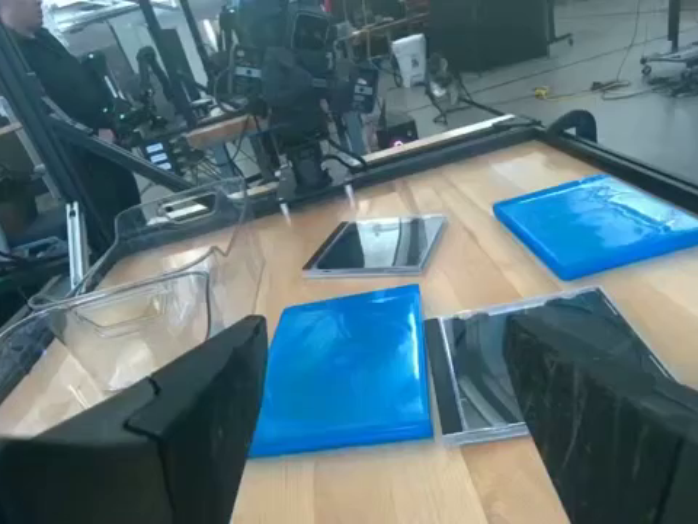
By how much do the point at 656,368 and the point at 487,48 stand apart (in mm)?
4466

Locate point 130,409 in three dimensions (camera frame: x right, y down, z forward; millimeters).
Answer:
(-30, 20, 65)

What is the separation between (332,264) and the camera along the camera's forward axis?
54.7cm

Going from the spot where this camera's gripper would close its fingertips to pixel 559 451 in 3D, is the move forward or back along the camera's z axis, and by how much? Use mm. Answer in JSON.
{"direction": "back", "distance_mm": 22}

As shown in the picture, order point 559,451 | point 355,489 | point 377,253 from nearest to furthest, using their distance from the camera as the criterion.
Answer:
point 559,451
point 355,489
point 377,253

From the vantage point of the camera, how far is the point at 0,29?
61.8 centimetres

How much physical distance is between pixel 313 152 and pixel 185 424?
2.300 ft

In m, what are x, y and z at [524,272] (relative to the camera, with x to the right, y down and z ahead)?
(0.160, 0.010, 0.430)

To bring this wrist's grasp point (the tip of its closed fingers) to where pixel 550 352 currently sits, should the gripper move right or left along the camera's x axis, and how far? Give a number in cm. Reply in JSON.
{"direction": "right", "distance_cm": 2.7}

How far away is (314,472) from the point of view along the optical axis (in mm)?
299

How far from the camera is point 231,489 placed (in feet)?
0.274

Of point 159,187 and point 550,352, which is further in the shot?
point 159,187

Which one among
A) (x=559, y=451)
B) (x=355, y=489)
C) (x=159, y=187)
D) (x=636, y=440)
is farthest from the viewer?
(x=159, y=187)

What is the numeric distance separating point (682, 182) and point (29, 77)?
32.20 inches

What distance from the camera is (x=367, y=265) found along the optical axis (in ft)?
1.707

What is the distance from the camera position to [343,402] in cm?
33.4

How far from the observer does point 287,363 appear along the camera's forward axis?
39.5cm

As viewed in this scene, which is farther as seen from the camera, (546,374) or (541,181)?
(541,181)

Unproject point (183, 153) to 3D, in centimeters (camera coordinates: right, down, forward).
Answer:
(-66.0, -43.3, 188.7)

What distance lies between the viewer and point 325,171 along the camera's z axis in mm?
756

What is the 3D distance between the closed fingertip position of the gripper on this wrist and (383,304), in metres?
0.322

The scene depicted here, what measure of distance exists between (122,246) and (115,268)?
4.1 centimetres

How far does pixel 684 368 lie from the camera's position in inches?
11.46

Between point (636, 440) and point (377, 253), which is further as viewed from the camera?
point (377, 253)

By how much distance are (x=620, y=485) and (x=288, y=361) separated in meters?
0.342

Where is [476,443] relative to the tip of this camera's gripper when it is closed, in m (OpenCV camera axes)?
(0.066, 0.091, 0.176)

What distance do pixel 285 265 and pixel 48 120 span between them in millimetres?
416
